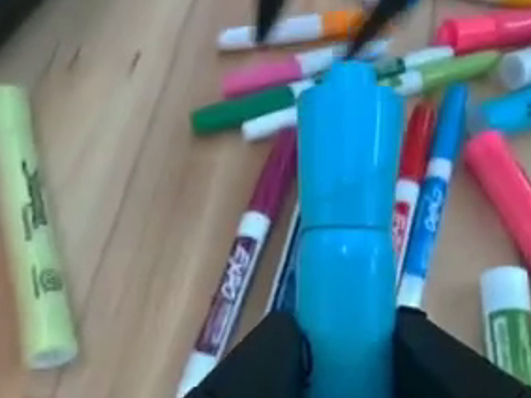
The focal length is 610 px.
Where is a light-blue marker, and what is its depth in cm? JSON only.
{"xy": [348, 229], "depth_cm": 9.6}
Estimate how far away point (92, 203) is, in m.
0.24
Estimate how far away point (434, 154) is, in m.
0.26
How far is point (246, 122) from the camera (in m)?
0.26
